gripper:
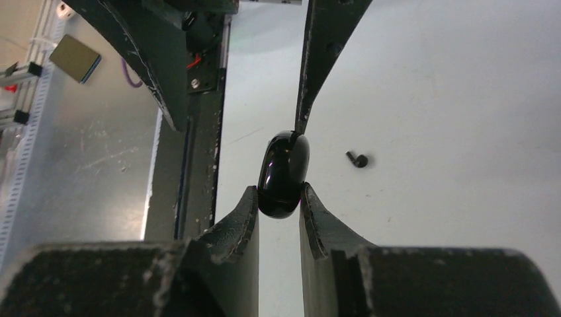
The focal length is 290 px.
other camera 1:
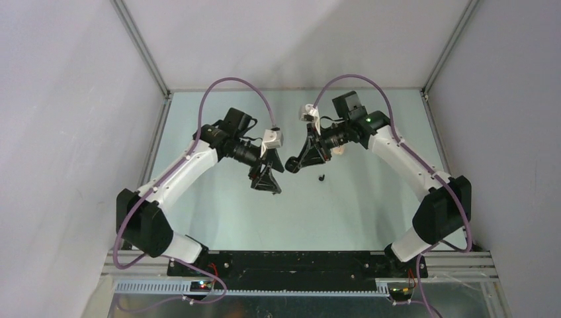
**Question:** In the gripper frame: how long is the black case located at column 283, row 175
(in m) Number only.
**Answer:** 0.044

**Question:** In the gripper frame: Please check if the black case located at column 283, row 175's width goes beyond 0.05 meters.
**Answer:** no

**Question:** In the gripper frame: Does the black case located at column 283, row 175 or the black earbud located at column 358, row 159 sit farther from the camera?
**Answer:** black earbud

